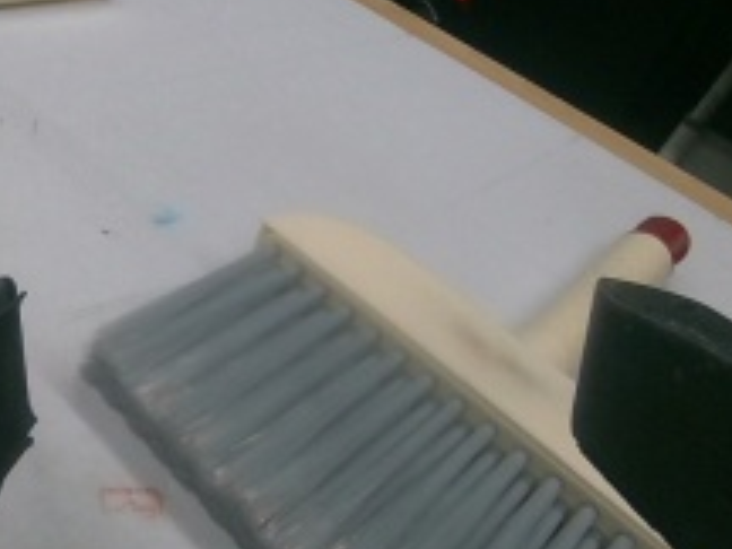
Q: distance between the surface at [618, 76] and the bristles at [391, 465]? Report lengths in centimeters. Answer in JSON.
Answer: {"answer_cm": 174.8}
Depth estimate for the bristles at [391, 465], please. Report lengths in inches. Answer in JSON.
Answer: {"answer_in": 6.8}
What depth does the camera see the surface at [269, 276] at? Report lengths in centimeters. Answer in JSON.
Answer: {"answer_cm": 20.6}
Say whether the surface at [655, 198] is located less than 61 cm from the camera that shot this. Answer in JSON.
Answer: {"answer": true}
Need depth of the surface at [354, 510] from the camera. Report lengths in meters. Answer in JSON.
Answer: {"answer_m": 0.160}
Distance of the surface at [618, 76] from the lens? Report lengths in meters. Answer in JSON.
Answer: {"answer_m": 1.762}
